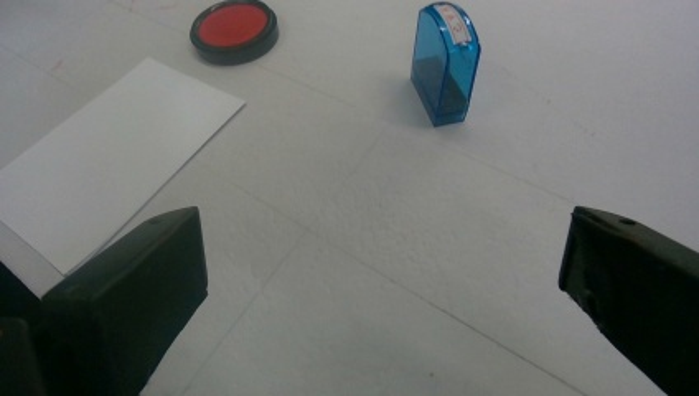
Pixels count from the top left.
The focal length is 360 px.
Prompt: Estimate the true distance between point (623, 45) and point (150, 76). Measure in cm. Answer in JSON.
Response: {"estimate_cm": 35.8}

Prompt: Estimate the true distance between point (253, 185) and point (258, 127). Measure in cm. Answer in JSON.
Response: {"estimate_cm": 4.6}

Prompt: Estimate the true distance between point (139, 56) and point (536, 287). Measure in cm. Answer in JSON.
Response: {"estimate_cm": 32.8}

